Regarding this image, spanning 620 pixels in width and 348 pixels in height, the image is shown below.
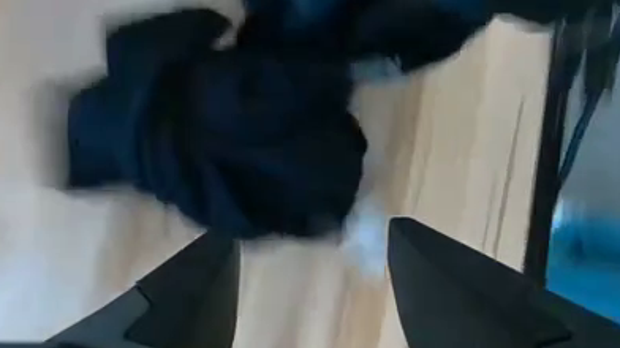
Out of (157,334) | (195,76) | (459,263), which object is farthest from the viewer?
(195,76)

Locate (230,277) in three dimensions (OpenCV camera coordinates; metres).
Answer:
(-0.014, 0.018, 0.088)

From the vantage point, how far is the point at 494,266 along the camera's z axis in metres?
0.082

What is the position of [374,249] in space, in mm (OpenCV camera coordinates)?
(42, 50, 350)

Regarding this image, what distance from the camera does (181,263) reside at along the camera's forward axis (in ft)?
0.263

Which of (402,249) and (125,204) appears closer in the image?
(402,249)

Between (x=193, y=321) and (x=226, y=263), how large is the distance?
0.77 inches

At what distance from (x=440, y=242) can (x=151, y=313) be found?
51mm

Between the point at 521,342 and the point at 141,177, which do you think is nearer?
the point at 521,342

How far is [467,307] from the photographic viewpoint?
74mm

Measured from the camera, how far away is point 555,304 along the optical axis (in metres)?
0.071

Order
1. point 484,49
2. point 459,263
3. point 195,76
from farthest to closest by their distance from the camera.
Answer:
point 484,49, point 195,76, point 459,263

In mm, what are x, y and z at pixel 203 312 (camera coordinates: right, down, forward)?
(-15, 19, 71)

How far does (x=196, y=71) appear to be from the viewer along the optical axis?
0.219 metres

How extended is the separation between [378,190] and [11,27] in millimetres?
245

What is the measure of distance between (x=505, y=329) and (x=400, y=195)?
11.51 inches

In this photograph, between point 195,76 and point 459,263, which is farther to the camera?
point 195,76

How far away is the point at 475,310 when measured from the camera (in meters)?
0.072

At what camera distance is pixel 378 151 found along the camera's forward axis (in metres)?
0.349

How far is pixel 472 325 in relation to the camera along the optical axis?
0.073 meters

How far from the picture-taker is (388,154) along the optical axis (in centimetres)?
35.1

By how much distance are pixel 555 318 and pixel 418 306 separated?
2.8 cm
